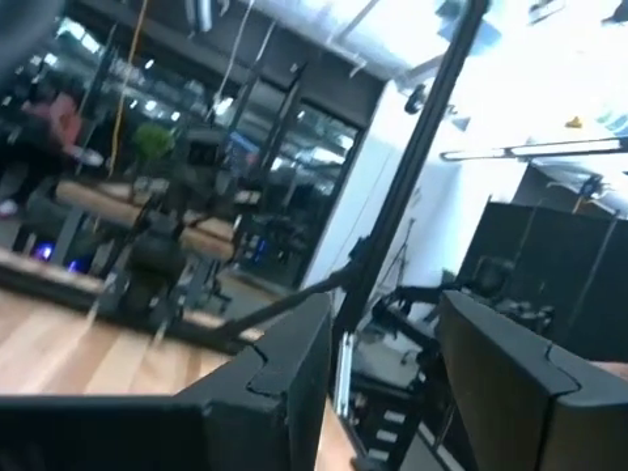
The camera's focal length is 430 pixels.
**Could you estimate how far the spot at pixel column 449, row 169 is from the camera? [centimetres] Number only.**
435

**From the camera, how far is the spot at pixel column 94, row 131? [centimetres] Number only.**
391

**how far between the spot at pixel column 247, row 97 and the spot at pixel column 73, row 221
[centimetres] Number only.**
248

**What's the depth of the spot at pixel column 20, row 136 in this frame? [centimetres] Number only.**
376

**Can you tell me which is farther away, the spot at pixel column 279, row 343 or the spot at pixel column 247, row 97?**
spot at pixel column 247, row 97

**Can you tell how far the spot at pixel column 275, row 47 is from the camera? [centimetres] Number only.**
434

**What distance is there between the spot at pixel column 94, row 131 and the spot at pixel column 279, row 343? [centimetres] Number only.**
438

**What's the depth of the spot at pixel column 73, row 221 in this frame? [centimetres] Number only.**
212

